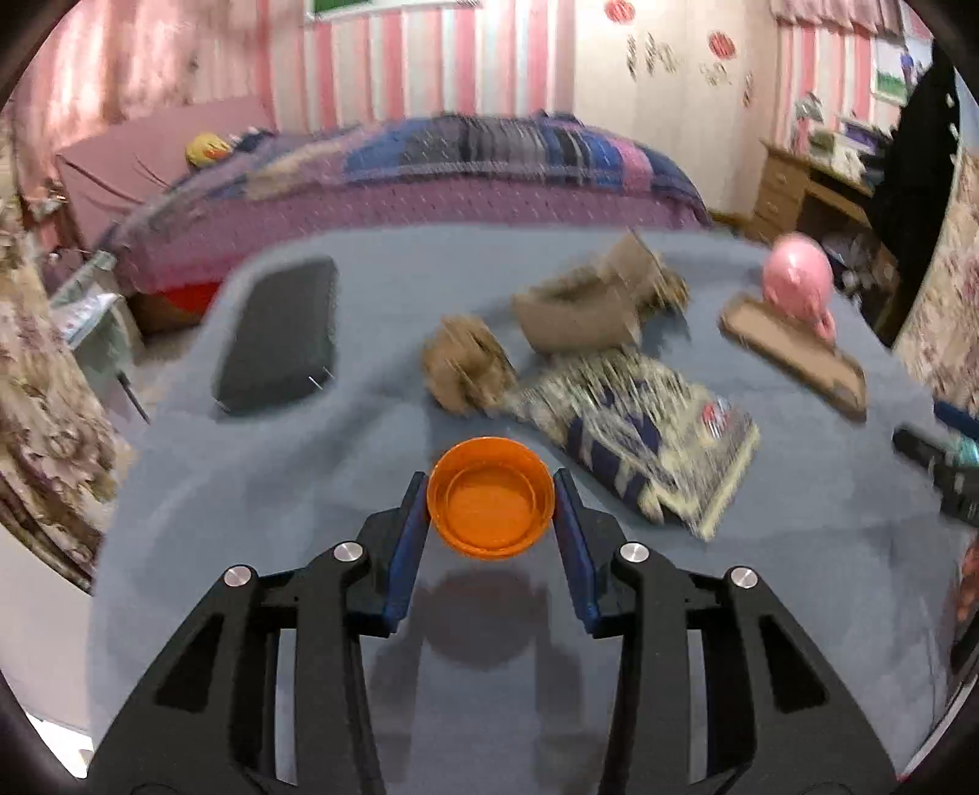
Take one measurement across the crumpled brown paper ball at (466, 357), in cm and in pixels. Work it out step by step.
Actual size ≈ 4.6 cm
Edges: (459, 315), (476, 411)
Apparent size = √((476 − 459)² + (411 − 315)²) = 97 px
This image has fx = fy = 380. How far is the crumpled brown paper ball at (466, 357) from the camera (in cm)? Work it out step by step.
Distance from the camera = focal length × actual size / apparent size = 380 × 4.6 / 97 = 18.0 cm
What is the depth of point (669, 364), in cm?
22.4
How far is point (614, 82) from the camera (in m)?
1.62
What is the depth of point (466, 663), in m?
0.11
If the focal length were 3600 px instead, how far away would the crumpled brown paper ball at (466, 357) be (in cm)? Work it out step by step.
Distance from the camera = focal length × actual size / apparent size = 3600 × 4.6 / 97 = 170.7 cm
